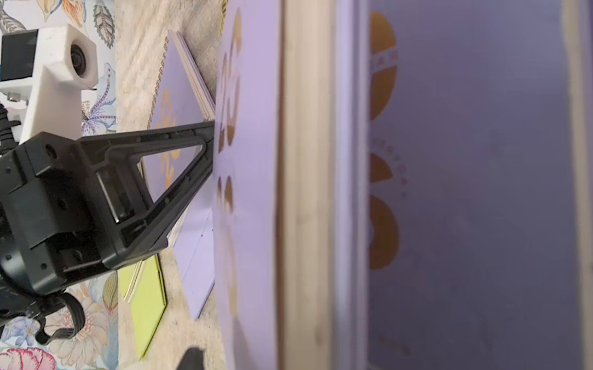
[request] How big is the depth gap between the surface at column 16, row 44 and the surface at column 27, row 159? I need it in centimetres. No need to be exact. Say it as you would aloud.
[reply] four centimetres
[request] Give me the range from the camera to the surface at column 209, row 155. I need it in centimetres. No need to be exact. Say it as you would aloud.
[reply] twenty centimetres
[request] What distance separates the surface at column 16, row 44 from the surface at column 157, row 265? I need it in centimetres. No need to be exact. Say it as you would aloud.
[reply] twenty-seven centimetres
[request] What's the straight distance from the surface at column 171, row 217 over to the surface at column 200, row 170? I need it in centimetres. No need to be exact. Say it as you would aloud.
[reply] three centimetres
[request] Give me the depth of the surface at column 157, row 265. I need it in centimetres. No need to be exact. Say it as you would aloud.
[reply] forty-one centimetres
